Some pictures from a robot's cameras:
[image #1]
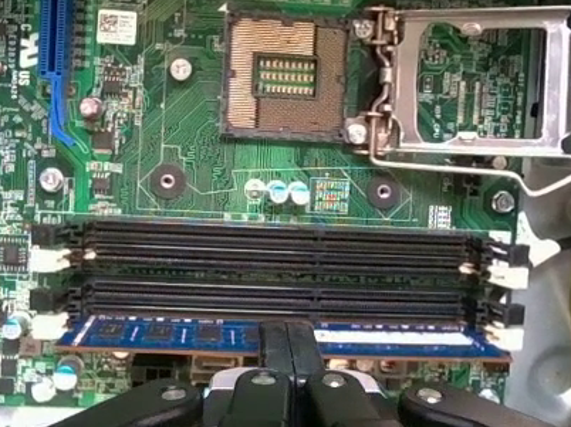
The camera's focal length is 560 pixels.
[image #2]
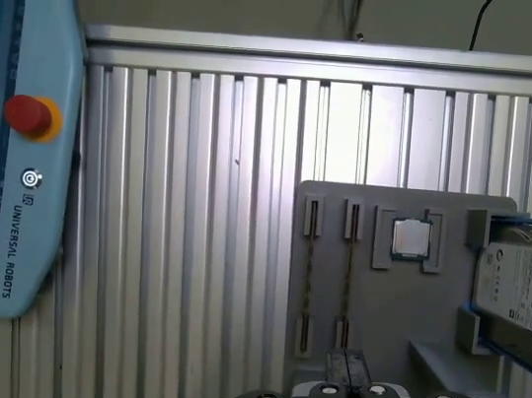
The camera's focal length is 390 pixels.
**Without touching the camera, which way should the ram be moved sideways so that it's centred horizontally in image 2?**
left

